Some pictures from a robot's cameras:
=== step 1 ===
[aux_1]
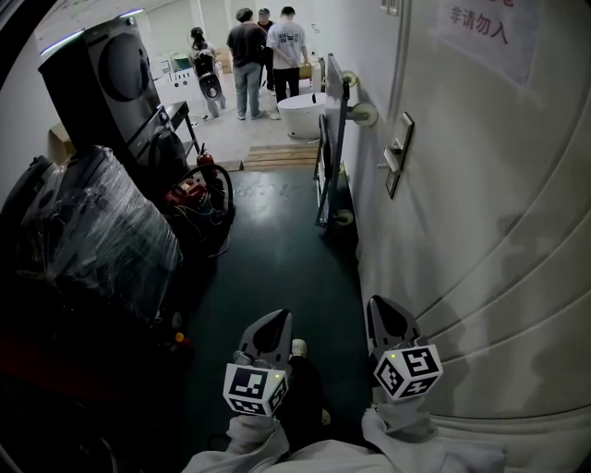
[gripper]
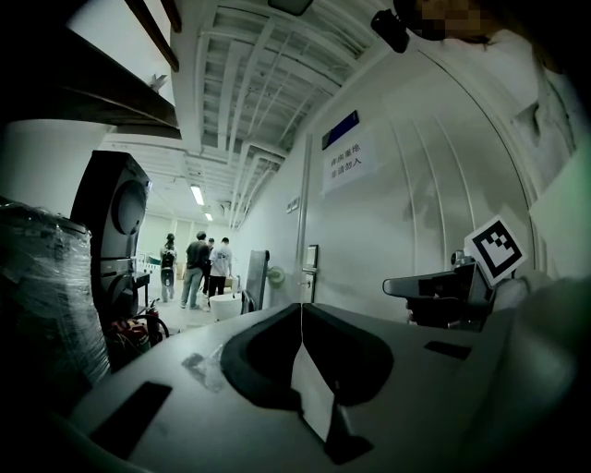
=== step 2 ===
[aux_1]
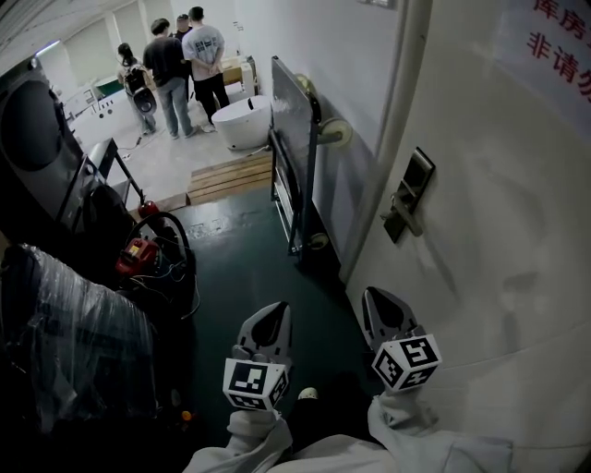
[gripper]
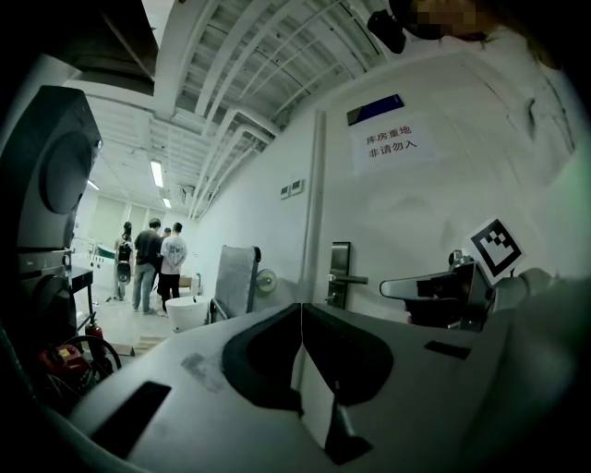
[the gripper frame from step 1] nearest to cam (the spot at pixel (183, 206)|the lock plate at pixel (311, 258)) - The lock plate at pixel (311, 258)
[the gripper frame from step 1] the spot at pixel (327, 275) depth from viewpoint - 0.60m
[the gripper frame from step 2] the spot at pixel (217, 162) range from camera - 1.59m
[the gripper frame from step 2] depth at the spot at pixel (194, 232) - 4.44m
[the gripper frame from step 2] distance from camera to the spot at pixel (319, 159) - 0.67m
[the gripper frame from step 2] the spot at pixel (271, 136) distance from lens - 1.24m
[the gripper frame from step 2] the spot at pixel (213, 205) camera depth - 2.78m
